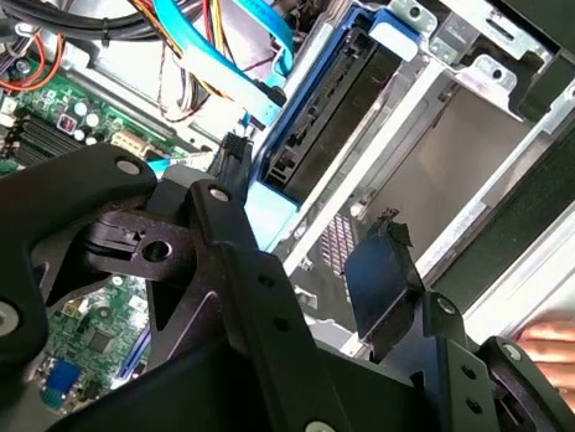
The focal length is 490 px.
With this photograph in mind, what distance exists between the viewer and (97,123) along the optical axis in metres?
0.323

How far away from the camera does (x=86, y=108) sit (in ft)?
1.051

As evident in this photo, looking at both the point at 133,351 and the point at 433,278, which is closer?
the point at 433,278

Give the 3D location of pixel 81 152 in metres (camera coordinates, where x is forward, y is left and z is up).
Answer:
(0.101, 0.043, 0.013)

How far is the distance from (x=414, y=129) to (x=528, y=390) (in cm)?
25.5

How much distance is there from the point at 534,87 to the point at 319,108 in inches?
2.87

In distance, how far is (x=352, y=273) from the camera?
153 millimetres

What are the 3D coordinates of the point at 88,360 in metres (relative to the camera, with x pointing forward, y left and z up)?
(0.415, 0.171, -0.125)

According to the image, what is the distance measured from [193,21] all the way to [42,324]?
9.40 inches

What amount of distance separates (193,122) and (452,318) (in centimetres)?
25.8

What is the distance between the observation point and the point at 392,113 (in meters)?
0.183

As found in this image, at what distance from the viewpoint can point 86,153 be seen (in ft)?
0.333

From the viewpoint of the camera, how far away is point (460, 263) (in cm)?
18.5

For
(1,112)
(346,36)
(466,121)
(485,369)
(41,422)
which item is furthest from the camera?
(1,112)

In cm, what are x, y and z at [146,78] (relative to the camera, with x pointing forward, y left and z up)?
(32.8, 9.3, 9.1)

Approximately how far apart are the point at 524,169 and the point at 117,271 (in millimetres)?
143

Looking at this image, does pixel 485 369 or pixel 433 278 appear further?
pixel 433 278

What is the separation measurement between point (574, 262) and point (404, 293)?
321 millimetres

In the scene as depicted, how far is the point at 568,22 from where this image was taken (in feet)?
0.493

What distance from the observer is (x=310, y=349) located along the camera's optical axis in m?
0.077

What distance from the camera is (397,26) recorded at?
164 mm

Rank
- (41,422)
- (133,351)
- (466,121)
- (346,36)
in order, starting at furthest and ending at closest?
(133,351) → (466,121) → (346,36) → (41,422)
